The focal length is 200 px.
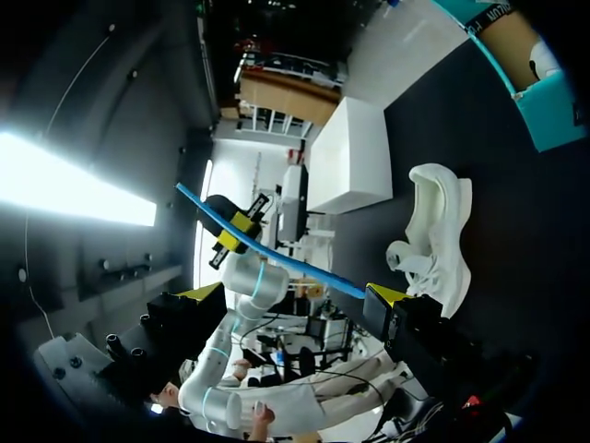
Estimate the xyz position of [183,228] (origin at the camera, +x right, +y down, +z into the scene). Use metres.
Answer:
(-2.815, 0.266, 4.315)

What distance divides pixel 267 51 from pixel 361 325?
366.0cm

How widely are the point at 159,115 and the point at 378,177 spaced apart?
4.059m

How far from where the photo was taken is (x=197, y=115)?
3.933 m

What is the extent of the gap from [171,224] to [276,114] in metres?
3.796

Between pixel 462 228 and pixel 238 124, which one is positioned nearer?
pixel 462 228

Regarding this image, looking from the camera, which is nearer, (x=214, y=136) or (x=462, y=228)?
(x=462, y=228)

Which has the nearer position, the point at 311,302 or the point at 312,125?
the point at 311,302

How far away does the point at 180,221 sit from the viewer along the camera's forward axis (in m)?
4.295

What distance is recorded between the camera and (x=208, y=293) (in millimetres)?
87

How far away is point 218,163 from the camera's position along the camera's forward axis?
15.044 feet

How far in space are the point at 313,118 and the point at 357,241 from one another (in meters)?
3.461

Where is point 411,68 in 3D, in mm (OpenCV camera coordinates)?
(1064, -1377, 1170)

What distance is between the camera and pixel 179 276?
13.655 feet

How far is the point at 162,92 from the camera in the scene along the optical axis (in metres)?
2.484

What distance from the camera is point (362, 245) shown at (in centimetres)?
62.0

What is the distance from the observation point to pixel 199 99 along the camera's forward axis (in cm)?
339.8

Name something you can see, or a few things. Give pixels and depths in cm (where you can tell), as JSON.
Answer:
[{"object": "insole", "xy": [268, 254]}, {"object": "shoe", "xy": [438, 232], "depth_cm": 22.8}]
